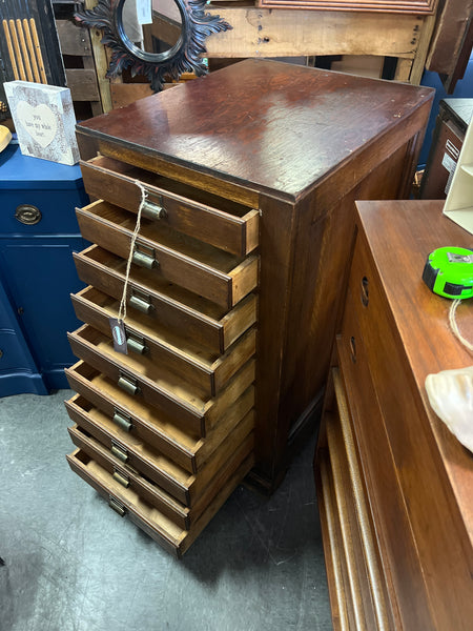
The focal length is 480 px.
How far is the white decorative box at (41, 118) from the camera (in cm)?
124.8
